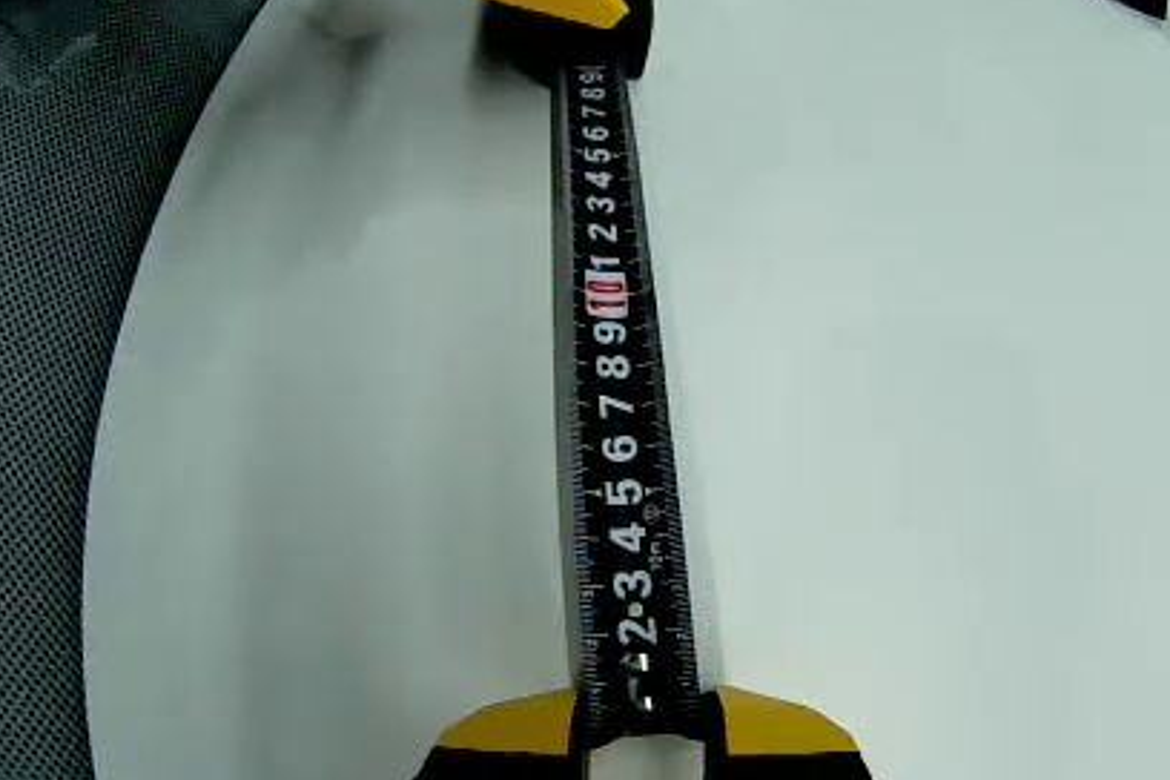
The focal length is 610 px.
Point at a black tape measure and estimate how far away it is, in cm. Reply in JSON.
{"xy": [638, 678], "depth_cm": 10.7}
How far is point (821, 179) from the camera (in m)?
0.177
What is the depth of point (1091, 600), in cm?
12.8
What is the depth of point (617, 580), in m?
0.115
